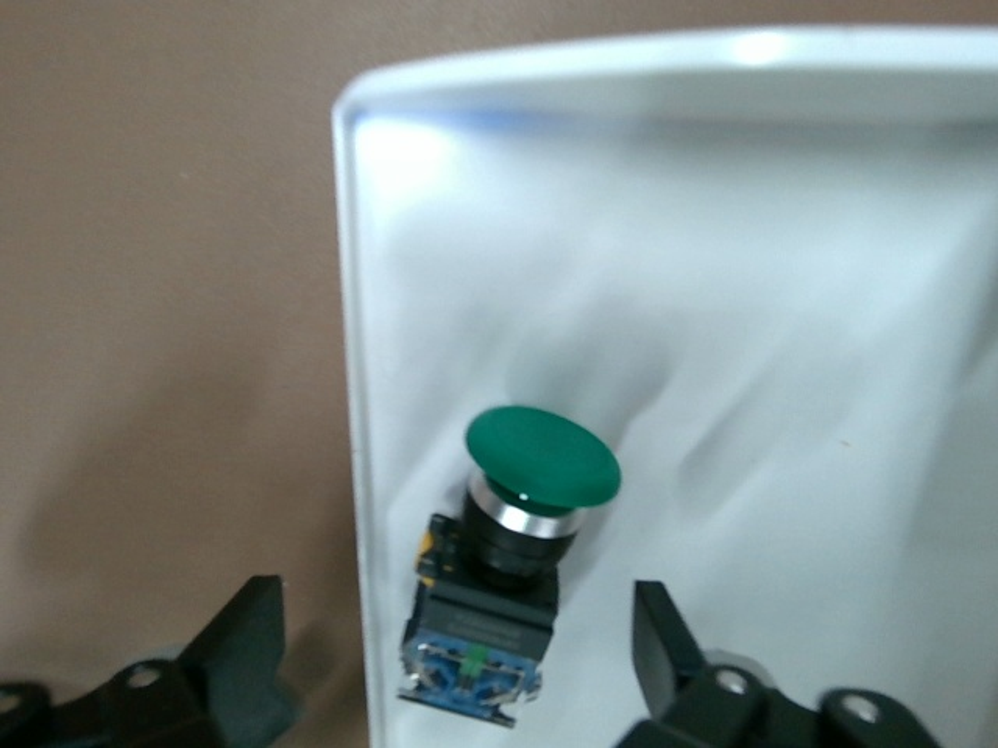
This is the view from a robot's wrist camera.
I'm the arm. In my wrist camera, how far is the white tray at <747, 282> above or below where I'm pointing?
up: 8.6 cm

From this vantage point, how far off is the green-capped button at <521, 536>?
18.8 cm

Operator check: the green-capped button at <521, 536> left or right of TCP?
right

I'm aiming for the white tray at <747, 282>: left or right from here?
right

In the gripper's frame of reference, is the green-capped button at <521, 536> up or down from the jaws' axis, and how much?
up: 0.7 cm

After a 4 cm push forward along its pointing axis, is the end effector still shy of the white tray at <747, 282>? (Y/N)
Y

